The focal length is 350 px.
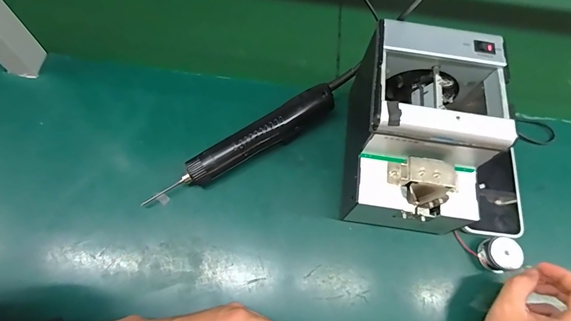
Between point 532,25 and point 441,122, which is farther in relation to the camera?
point 532,25

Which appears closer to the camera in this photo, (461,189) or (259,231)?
(461,189)

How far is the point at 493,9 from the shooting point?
56.9 cm

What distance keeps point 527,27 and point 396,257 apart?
1.472ft

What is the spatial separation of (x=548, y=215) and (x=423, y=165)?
23.0 cm

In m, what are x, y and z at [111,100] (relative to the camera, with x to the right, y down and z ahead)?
(-0.234, -0.081, 0.465)

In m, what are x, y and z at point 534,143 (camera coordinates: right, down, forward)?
(0.337, -0.022, 0.467)

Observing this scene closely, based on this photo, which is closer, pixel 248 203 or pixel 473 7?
pixel 248 203

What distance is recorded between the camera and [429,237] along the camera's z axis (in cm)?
41.8

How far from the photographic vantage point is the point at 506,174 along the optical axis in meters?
0.460

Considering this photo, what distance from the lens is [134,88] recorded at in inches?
18.61

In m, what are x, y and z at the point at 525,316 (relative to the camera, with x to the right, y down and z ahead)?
(0.224, 0.146, 0.323)

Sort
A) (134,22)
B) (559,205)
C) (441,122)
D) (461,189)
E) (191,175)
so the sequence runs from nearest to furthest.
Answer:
(441,122)
(461,189)
(191,175)
(559,205)
(134,22)

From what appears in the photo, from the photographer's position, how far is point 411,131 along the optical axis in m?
0.311

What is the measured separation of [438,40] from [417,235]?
0.734ft

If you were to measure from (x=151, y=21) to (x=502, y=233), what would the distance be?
1.901 feet

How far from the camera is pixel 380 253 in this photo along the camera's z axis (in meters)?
0.411

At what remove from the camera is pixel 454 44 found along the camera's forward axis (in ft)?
1.131

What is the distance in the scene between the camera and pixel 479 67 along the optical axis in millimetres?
344

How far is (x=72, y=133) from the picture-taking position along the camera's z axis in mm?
445

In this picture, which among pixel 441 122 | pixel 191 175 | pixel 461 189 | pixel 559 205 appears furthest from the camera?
pixel 559 205

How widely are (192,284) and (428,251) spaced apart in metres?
0.278

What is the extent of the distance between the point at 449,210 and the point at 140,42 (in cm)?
49.1
